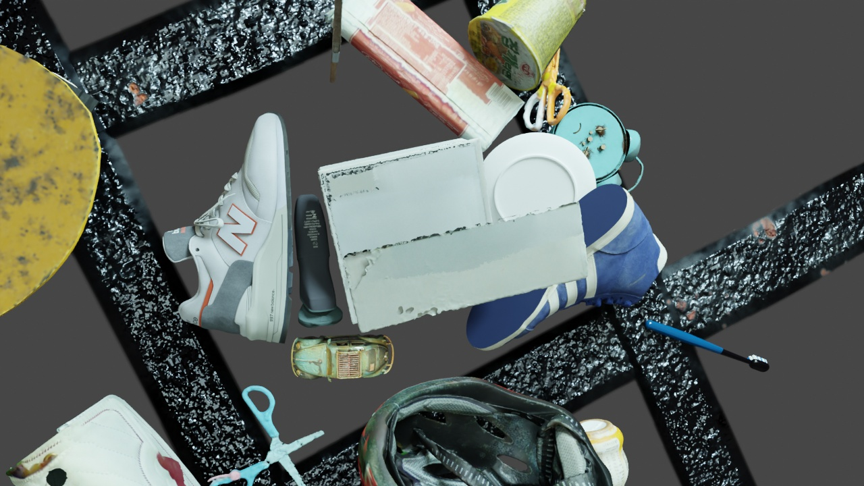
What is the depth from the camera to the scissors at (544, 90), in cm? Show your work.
Opposite edges: (560, 55), (523, 119)
Actual size parallel to the image plane: about 8.5 cm
Size in pixels = sqrt((560 - 523)^2 + (119 - 55)^2) = 74 px
Focal length: about 620 px
Distance = focal length * actual size / size in pixels = 620 * 8.5 / 74 = 71.2 cm
